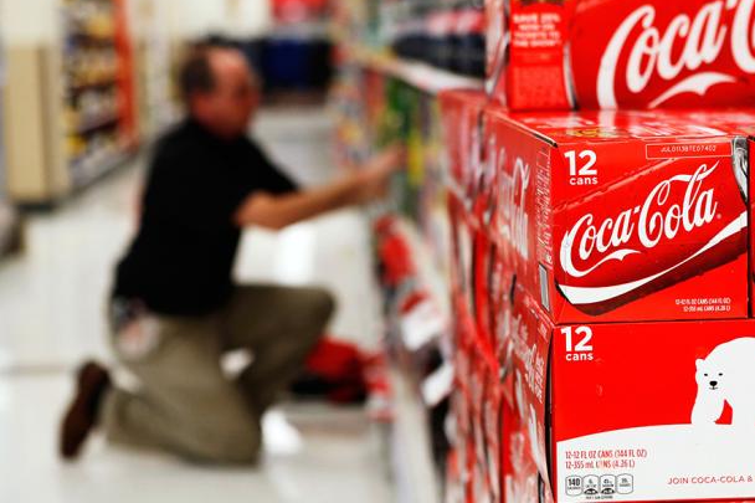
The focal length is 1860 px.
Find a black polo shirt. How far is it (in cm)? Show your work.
Location: (193, 220)
Endpoints: (155, 312), (227, 140)
Apparent size = √((227 - 155)² + (312 - 140)²) = 186 px
True size ≈ 49.1 cm
Distance = focal length × true size / apparent size = 1860 × 49.1 / 186 = 491.0 cm
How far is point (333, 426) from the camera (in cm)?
526.4
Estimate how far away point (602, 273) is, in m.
2.634
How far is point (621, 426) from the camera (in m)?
2.651
